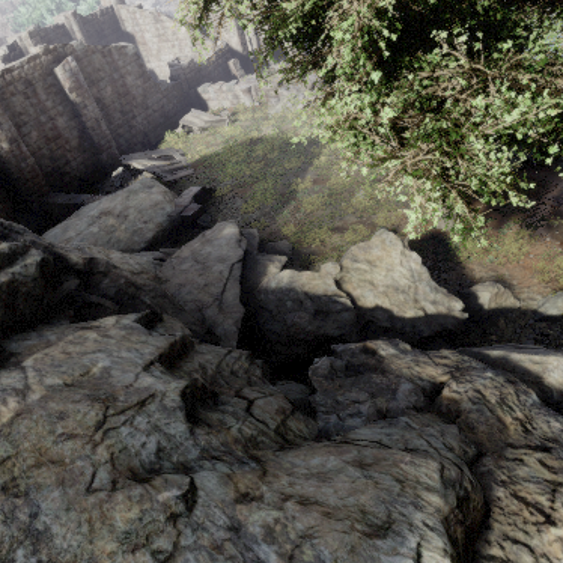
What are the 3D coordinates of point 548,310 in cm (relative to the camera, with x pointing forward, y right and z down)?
(1136, 633, 67)

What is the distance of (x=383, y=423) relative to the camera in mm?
5955

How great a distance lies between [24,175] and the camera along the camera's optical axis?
80.4ft

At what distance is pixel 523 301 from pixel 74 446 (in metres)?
10.9

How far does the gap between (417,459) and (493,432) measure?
69.0 inches

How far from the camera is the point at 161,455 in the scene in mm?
5116

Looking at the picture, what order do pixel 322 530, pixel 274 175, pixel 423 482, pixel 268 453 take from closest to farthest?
pixel 322 530
pixel 423 482
pixel 268 453
pixel 274 175

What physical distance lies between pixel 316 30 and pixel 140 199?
13798mm

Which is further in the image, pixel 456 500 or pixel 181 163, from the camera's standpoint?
pixel 181 163

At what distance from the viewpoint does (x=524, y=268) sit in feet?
42.6

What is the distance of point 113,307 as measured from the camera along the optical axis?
10120mm

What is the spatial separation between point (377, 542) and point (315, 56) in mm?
8309

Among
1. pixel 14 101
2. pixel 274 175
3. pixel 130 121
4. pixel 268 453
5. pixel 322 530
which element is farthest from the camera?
pixel 130 121

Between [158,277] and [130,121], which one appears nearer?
[158,277]

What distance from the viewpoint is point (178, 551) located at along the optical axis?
407 cm

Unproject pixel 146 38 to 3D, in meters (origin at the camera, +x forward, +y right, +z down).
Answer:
(38.82, -11.01, -19.99)

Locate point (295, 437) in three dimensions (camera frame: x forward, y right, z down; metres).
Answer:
(5.84, 0.18, 1.85)

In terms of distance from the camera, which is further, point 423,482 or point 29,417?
point 29,417

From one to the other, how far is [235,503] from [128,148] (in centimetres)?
2929

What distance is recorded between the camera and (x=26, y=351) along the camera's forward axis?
7.51m

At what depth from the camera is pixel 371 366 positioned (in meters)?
7.73

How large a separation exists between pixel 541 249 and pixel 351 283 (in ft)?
19.1

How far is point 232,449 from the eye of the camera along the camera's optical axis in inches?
208
